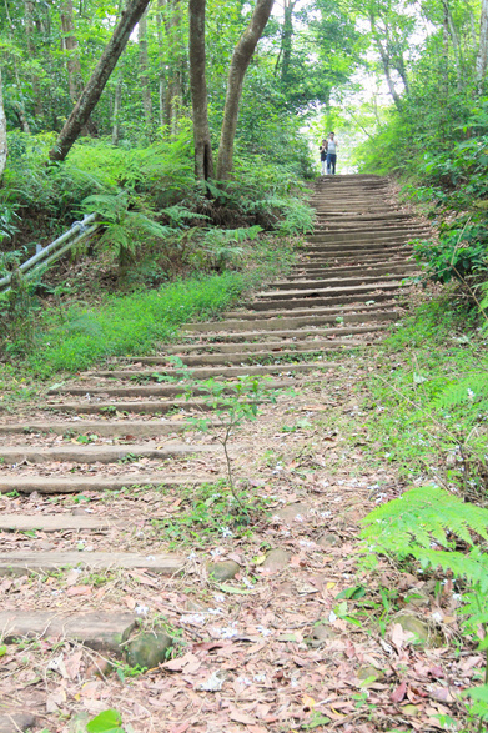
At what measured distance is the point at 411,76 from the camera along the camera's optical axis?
23231 millimetres

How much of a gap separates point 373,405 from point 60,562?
2.83 metres

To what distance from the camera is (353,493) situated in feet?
11.3

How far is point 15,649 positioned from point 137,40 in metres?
15.6

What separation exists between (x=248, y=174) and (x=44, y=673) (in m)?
10.7

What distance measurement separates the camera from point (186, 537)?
10.3ft

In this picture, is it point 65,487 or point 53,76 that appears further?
point 53,76

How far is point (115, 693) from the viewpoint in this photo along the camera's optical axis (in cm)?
211

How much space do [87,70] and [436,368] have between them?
13426 mm

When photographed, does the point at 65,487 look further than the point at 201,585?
Yes

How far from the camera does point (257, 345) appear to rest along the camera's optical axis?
7062 millimetres

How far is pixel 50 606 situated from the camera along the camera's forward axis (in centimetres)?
263

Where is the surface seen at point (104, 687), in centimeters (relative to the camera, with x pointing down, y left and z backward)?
(123, 54, -214)

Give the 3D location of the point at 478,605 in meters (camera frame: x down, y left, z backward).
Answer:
(0.69, -0.68, -1.62)

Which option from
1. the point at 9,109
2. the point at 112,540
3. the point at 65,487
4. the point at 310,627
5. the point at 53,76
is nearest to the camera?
the point at 310,627

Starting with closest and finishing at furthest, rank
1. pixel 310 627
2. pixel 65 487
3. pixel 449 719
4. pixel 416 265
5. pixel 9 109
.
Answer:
pixel 449 719 → pixel 310 627 → pixel 65 487 → pixel 416 265 → pixel 9 109

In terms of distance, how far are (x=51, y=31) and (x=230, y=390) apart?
12913 millimetres

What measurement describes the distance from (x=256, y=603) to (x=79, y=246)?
770 centimetres

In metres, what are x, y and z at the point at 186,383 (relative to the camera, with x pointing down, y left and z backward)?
(0.19, 0.61, -5.96)

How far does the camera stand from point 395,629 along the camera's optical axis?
2.32 m

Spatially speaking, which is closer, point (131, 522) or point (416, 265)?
point (131, 522)

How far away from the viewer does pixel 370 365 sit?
231 inches

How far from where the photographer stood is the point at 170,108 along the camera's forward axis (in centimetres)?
1447
